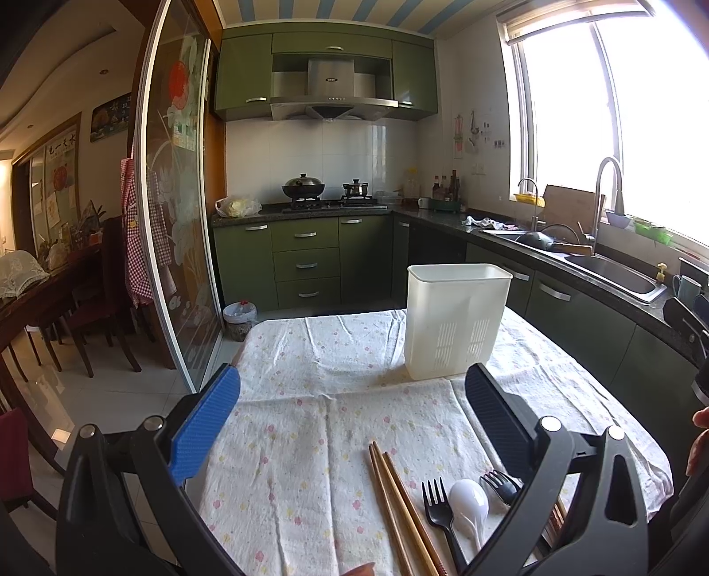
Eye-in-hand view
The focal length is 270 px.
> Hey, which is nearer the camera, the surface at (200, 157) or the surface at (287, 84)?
The surface at (200, 157).
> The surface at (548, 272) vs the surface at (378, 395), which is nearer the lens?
The surface at (378, 395).
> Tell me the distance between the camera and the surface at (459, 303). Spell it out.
Thirteen inches.
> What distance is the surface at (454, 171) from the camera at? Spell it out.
Seventy-one inches.
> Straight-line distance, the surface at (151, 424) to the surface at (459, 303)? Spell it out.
Thirteen inches.
